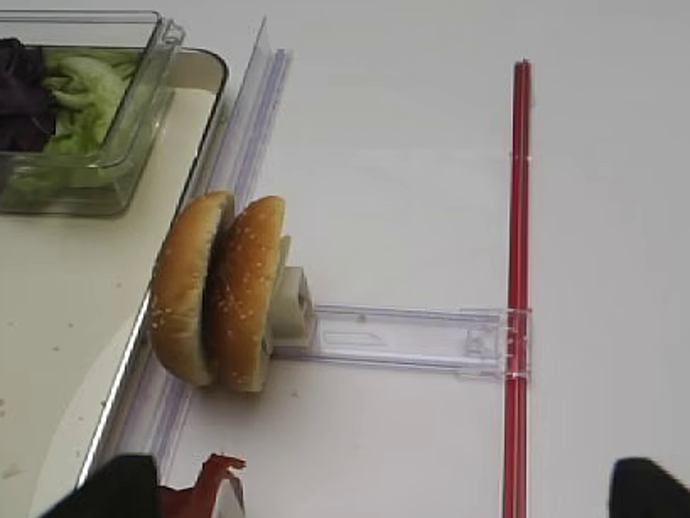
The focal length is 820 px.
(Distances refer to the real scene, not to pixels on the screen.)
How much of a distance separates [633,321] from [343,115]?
226mm

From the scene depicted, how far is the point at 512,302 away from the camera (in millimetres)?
423

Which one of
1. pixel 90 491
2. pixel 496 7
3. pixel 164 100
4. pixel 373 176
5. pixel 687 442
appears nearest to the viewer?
pixel 90 491

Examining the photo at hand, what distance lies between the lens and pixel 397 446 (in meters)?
0.376

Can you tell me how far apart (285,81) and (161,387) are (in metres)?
0.240

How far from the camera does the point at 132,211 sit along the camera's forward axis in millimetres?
488

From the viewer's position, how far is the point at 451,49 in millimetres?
566

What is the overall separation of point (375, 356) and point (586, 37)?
11.54 inches

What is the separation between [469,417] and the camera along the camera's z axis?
0.382 meters

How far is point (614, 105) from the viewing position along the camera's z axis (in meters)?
0.516

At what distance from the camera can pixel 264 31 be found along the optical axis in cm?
59.1

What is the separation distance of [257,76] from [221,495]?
1.082ft

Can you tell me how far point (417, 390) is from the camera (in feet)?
1.294

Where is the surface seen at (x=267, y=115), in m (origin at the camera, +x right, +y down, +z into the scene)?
(-0.049, -0.092, 0.535)

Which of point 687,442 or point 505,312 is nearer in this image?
point 687,442

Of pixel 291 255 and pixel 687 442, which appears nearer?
pixel 687 442

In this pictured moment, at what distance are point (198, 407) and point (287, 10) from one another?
32.9 centimetres

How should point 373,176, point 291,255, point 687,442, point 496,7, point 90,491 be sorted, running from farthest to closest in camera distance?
point 496,7 → point 373,176 → point 291,255 → point 687,442 → point 90,491

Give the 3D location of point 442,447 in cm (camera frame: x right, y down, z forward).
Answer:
(4.5, 8.7, 37.3)

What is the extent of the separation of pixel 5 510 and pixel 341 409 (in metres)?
0.155

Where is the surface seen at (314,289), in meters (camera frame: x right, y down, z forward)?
(-0.016, 0.016, 0.440)

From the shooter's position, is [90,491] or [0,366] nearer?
[90,491]

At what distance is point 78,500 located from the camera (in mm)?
102
